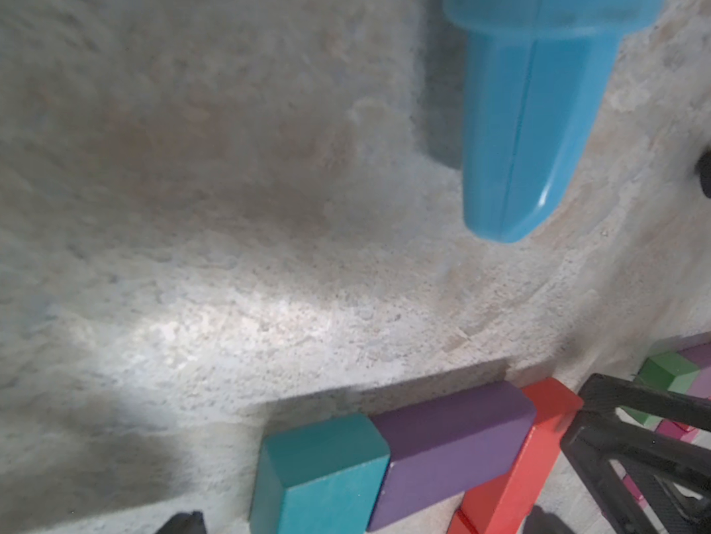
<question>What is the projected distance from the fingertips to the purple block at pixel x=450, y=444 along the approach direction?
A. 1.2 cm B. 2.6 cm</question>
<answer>B.</answer>
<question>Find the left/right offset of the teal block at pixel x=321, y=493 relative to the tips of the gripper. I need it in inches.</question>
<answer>0.4 in to the left</answer>
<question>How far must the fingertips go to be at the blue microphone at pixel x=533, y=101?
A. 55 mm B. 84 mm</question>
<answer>B.</answer>
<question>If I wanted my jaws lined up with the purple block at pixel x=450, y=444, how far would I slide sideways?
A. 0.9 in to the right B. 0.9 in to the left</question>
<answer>A.</answer>
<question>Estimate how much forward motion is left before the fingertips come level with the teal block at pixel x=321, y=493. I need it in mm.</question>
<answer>7 mm</answer>
